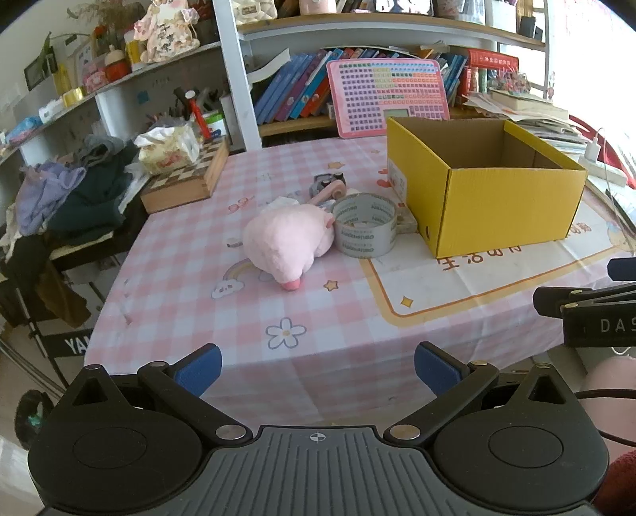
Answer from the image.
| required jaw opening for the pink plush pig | 3.1 inches |
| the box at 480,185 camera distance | 10.9 inches |
